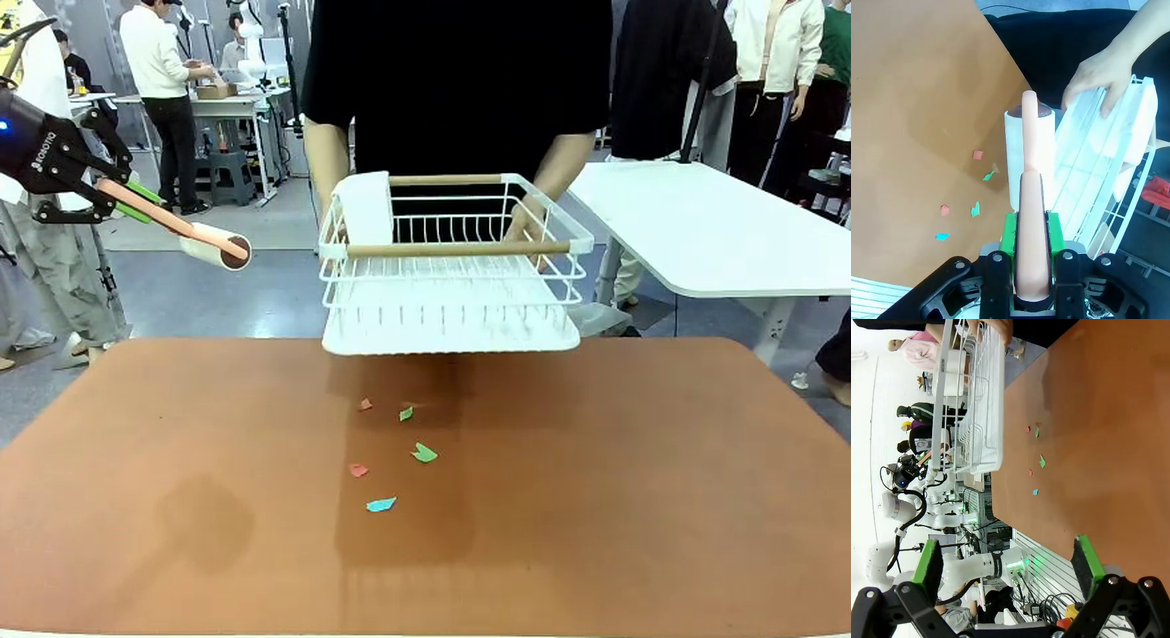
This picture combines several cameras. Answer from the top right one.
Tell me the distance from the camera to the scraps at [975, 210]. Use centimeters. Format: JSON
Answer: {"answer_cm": 60.2}
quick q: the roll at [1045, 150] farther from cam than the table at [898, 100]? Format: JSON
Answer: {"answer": false}
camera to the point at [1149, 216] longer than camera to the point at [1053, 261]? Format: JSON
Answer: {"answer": true}
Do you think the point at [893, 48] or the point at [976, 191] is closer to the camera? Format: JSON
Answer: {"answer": "point at [893, 48]"}
